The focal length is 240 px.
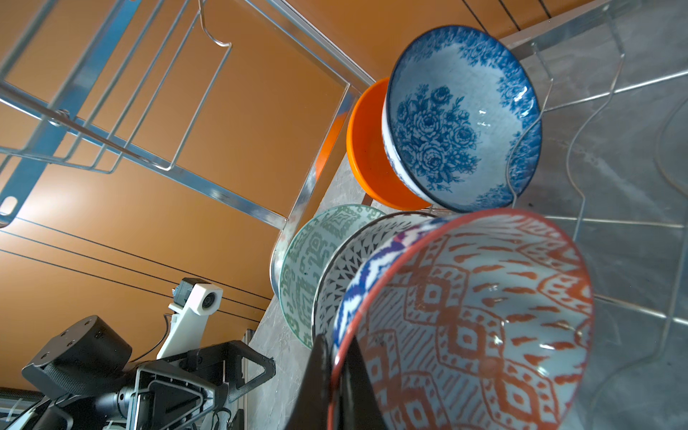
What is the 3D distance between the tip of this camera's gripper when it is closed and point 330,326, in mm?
46

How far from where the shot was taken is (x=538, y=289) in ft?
0.373

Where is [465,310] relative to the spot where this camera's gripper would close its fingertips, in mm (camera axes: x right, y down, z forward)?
(71, 1, 35)

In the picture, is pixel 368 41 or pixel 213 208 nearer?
pixel 368 41

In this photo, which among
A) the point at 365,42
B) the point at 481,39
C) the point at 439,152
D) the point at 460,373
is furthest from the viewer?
the point at 365,42

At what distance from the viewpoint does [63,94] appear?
16.6 cm

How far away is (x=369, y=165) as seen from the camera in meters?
0.208

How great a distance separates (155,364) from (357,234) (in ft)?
0.815

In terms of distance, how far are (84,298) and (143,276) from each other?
0.125 meters

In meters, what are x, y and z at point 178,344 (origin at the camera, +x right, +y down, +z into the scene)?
(-0.190, 0.154, 0.291)

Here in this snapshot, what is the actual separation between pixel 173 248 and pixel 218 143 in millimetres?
269

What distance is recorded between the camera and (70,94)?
168 mm

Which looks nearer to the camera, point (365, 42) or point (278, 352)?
point (278, 352)

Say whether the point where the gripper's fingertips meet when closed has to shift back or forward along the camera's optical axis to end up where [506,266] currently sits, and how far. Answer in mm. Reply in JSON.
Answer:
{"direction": "forward", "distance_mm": 21}

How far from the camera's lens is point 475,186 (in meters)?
0.187

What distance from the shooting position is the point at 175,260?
23.91 inches

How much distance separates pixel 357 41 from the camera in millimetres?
527

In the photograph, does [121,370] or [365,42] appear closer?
[121,370]

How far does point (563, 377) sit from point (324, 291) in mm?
119

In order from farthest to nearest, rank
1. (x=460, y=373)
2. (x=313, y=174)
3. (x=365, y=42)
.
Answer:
(x=365, y=42) → (x=313, y=174) → (x=460, y=373)

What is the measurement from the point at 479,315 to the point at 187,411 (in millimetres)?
264

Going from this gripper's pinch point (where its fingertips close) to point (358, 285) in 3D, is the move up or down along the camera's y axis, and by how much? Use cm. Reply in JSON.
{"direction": "up", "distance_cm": 2.7}

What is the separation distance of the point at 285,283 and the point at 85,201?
60.5 centimetres

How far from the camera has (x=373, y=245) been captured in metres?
0.145

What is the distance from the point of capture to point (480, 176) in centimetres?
19.1

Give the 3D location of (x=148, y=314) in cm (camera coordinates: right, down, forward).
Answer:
(-47.7, 25.4, 61.5)

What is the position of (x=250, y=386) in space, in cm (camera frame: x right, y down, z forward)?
(-10.9, 21.4, 30.9)
